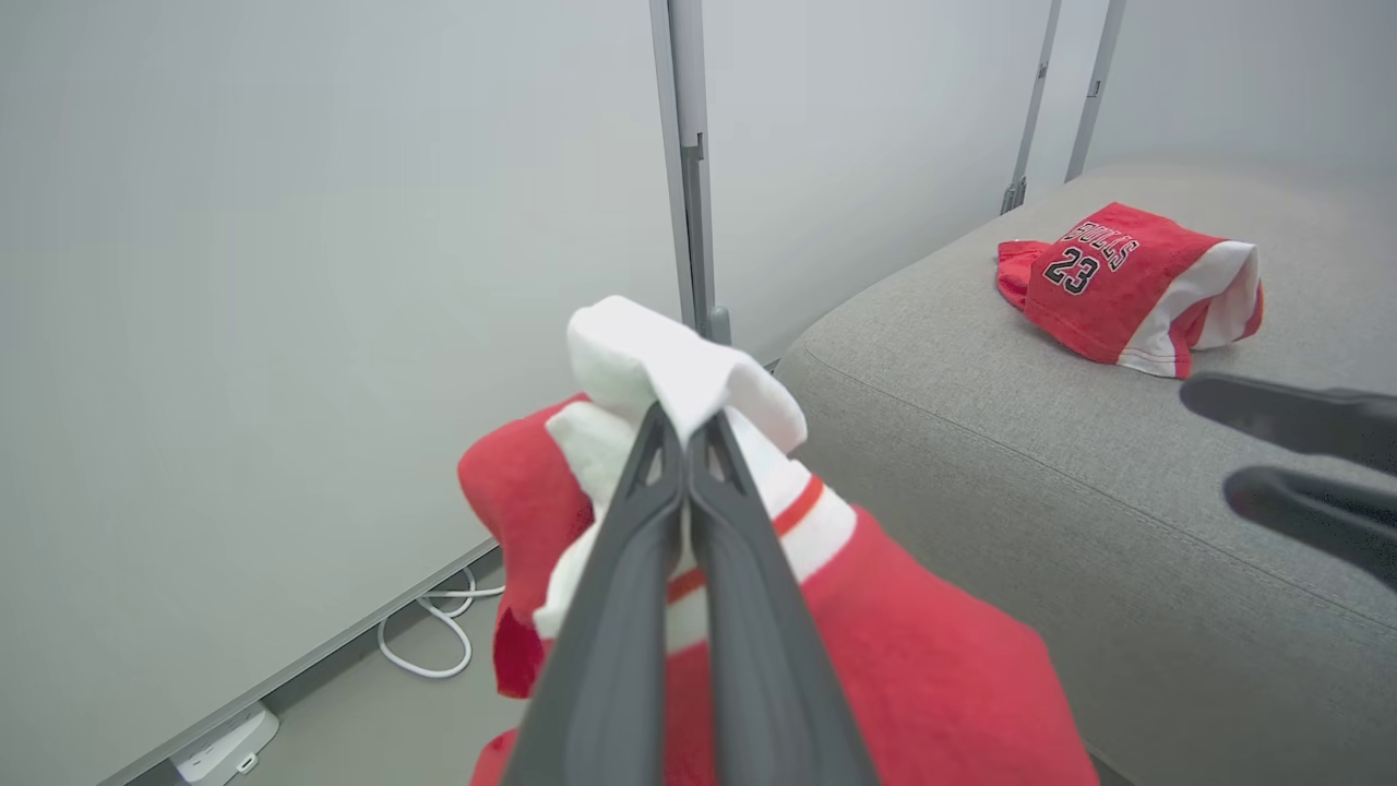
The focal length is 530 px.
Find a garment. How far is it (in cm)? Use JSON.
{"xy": [1142, 287], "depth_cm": 38.8}
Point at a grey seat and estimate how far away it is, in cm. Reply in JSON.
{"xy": [1026, 456], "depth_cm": 39.3}
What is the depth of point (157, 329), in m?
0.409
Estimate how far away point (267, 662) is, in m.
0.566
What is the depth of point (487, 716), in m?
0.589
